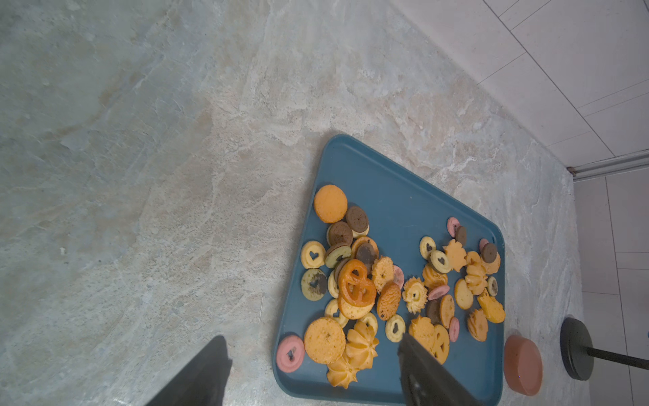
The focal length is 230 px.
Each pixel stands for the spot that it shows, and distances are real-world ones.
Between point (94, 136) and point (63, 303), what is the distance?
11.5 centimetres

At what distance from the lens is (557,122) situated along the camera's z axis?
0.526m

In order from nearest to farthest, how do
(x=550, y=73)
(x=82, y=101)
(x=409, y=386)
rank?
(x=409, y=386)
(x=82, y=101)
(x=550, y=73)

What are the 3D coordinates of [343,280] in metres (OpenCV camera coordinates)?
(0.028, 0.065, 0.230)

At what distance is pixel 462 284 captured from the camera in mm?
332

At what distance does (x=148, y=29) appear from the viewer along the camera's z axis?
20.2cm

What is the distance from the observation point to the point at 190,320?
187mm

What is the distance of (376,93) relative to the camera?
0.318 meters

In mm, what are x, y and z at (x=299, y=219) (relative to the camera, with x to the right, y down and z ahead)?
(-17, 7, 243)

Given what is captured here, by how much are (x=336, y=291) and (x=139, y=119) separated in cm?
23.3

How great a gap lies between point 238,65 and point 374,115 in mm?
180

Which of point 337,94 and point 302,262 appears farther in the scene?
point 337,94

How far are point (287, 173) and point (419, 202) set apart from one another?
200mm

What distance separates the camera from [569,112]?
1.640 ft

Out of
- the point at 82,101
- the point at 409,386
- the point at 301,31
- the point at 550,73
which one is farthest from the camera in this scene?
the point at 550,73

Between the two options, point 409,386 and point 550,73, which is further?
point 550,73

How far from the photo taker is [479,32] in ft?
1.336

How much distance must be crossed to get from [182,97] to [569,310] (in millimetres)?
807

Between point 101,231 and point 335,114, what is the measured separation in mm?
250

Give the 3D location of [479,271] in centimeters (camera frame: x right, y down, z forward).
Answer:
(24.2, 8.1, 33.4)

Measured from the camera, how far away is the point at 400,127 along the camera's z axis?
0.332 m

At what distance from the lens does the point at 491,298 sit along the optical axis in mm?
356

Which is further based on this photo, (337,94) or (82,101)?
(337,94)
